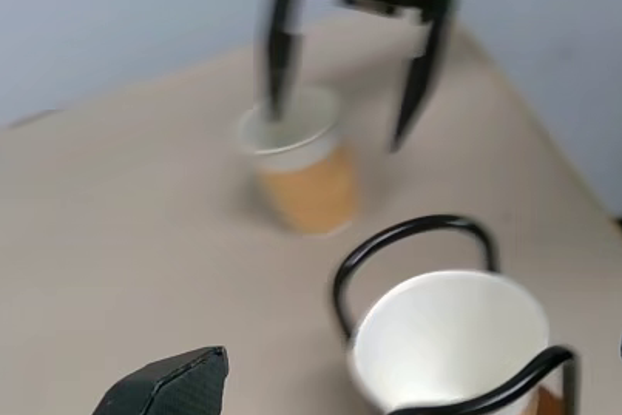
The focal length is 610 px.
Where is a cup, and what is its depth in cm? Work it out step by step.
Location: (301, 158)
Edges: (256, 174), (349, 152)
Size in pixels = sqrt((349 - 256)^2 + (174 - 152)^2) = 96 px
Physical size: about 6.1 cm
Depth = focal length * physical size / size in pixels = 610 * 6.1 / 96 = 38.8 cm
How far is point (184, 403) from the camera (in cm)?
8.4
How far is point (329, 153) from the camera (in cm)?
37.1
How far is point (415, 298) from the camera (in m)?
0.245
